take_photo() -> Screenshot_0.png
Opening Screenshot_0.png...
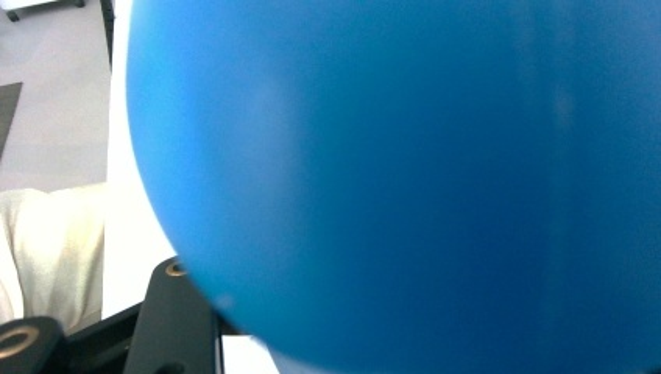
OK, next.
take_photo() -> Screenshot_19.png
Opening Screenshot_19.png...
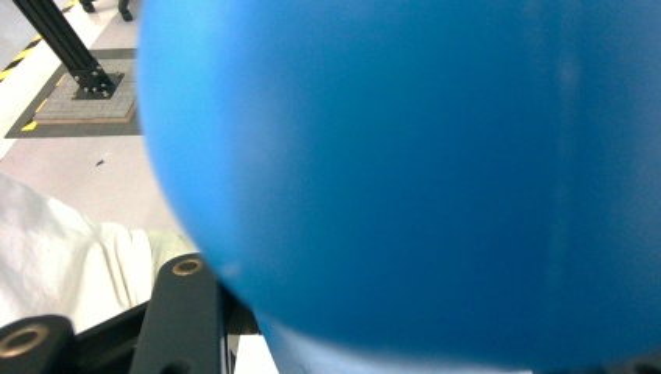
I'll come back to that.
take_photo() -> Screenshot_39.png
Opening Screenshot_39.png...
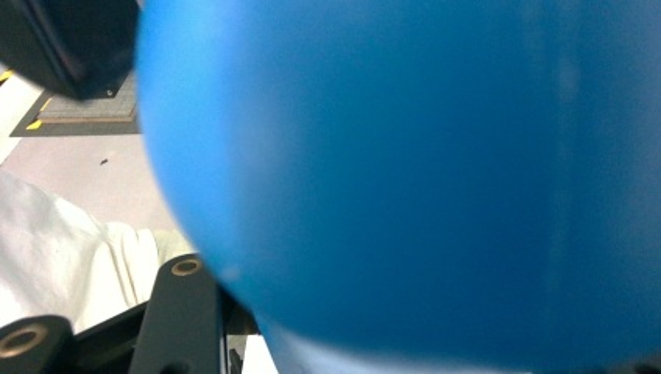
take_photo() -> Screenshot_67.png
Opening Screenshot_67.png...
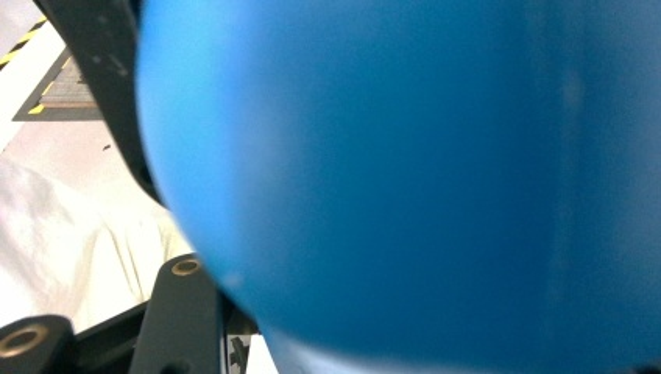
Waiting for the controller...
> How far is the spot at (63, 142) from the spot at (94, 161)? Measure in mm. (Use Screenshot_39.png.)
Best guess: 238 mm.
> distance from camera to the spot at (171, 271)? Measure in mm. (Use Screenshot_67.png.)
Approximately 80 mm.
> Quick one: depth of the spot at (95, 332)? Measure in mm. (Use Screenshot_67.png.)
71 mm, roughly.
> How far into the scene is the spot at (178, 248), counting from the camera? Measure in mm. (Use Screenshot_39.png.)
I'd say 424 mm.
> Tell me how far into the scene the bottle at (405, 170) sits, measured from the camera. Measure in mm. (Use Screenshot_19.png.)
Maybe 57 mm.
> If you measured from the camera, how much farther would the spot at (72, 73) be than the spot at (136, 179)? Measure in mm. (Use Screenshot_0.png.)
Roughly 1249 mm farther from the camera.
